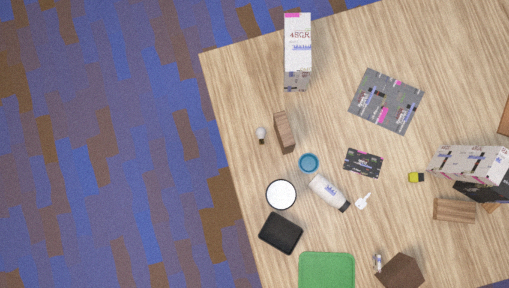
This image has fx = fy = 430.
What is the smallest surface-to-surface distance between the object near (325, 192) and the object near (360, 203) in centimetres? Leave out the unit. 1.7
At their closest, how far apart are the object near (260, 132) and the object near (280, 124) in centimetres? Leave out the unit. 2.1
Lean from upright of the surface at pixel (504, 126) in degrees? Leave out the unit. 89
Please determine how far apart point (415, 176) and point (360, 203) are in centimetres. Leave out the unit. 14.0
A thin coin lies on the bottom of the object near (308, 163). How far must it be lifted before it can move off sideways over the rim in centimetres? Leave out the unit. 0.8
